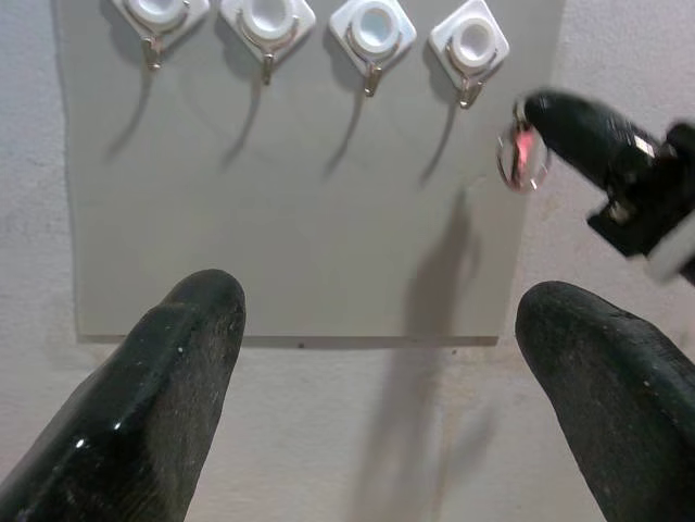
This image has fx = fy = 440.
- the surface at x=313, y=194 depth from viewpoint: 28.3 cm
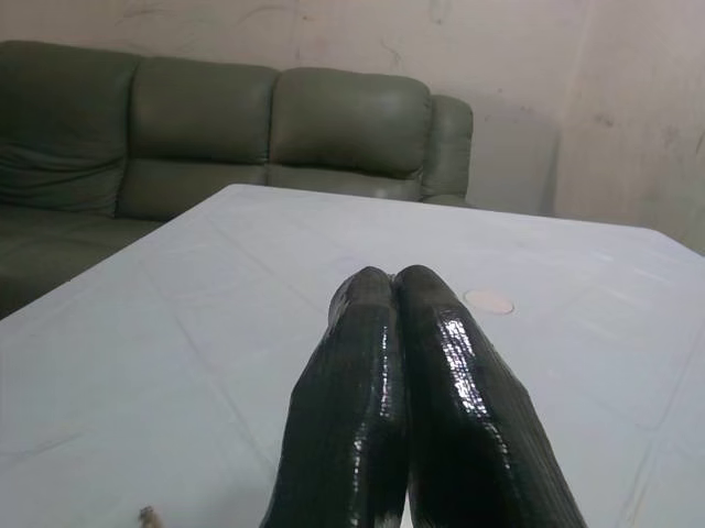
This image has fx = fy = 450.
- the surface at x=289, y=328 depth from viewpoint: 35.1 cm
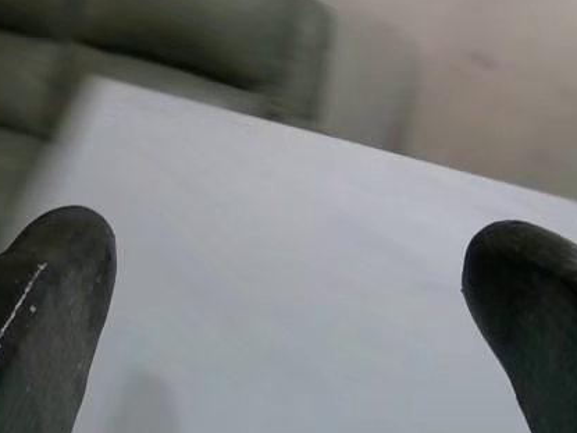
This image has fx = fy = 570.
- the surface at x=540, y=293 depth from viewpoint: 8.3 cm
